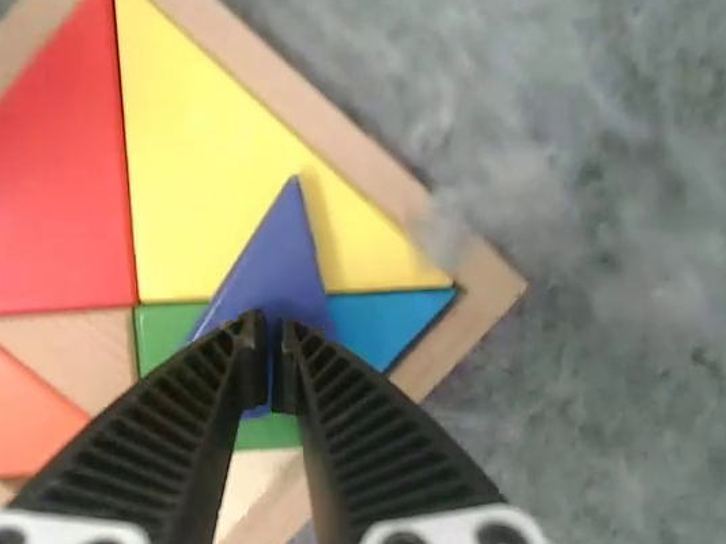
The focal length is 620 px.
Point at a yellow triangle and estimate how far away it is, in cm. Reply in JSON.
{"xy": [211, 157], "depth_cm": 13.3}
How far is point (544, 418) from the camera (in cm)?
15.2
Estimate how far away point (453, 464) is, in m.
0.086
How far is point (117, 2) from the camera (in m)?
0.129
